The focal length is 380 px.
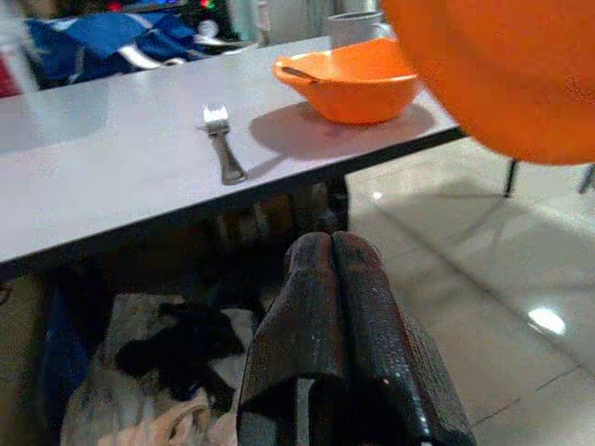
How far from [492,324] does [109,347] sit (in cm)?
90.0

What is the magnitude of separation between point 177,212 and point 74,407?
53.4 centimetres

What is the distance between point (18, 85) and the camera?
78.1 cm

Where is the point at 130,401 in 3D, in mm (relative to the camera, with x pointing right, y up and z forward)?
(-277, -294, 621)

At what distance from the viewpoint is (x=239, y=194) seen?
0.301m

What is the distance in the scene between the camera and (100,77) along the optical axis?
89.1cm

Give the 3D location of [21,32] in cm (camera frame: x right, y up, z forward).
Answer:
(-62.5, 42.5, 85.6)

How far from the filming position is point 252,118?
0.445 meters

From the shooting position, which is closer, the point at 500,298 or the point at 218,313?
the point at 218,313

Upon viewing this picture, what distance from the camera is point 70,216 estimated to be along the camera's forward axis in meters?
0.292

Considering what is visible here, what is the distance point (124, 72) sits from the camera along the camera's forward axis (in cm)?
89.8

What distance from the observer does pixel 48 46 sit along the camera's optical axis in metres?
0.853

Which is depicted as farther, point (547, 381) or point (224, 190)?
point (547, 381)

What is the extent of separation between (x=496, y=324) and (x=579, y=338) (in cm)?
18.1

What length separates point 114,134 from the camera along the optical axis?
0.458 m

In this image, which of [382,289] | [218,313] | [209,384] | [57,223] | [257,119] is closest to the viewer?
[382,289]

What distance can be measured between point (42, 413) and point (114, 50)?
758 millimetres
